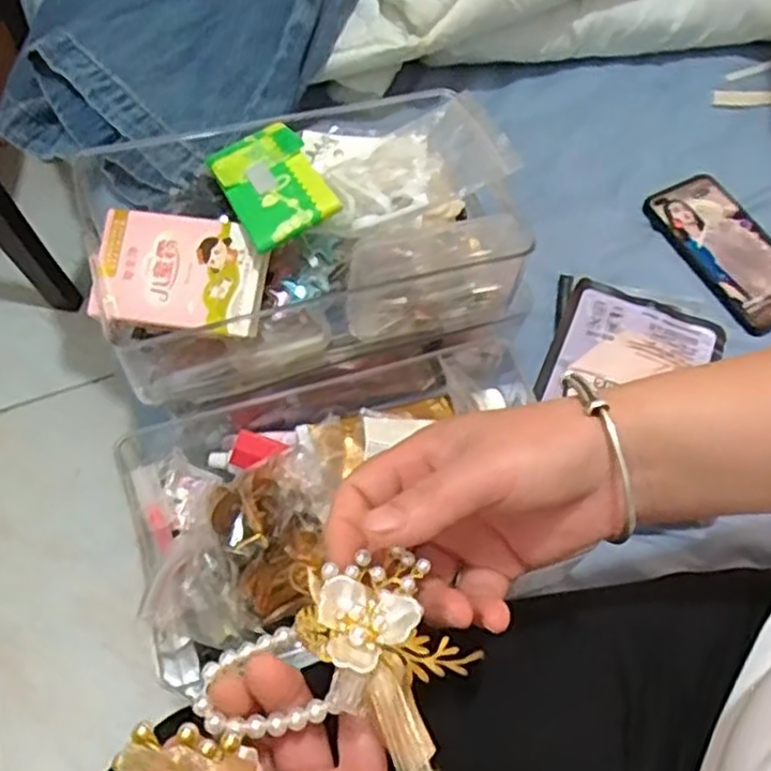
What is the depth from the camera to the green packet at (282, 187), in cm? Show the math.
Edge pixels: (246, 137), (301, 233)
Real size across the line of sight ≈ 6.5 cm
Size in pixels = √((301 - 246)² + (233 - 137)²) = 111 px
Focal length ≈ 760 px
Distance from the camera = focal length × real size / size in pixels = 760 × 6.5 / 111 = 44.5 cm
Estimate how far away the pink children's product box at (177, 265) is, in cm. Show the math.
Edge pixels: (93, 264), (265, 280)
Real size across the line of sight ≈ 10.1 cm
Size in pixels = √((265 - 93)² + (280 - 264)²) = 173 px
Distance from the camera = focal length × real size / size in pixels = 760 × 10.1 / 173 = 44.4 cm
